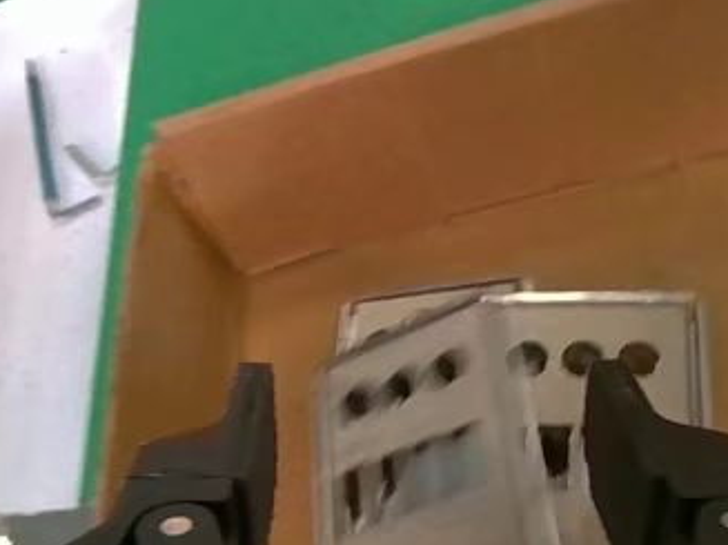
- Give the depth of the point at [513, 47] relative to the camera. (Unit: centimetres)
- about 21.3 cm
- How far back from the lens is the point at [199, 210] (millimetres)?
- about 243 mm
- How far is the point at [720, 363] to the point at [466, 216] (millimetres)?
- about 75 mm
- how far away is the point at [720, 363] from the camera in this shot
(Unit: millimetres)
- about 206 mm
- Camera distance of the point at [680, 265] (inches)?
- about 8.8 in
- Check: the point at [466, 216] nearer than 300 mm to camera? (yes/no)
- yes
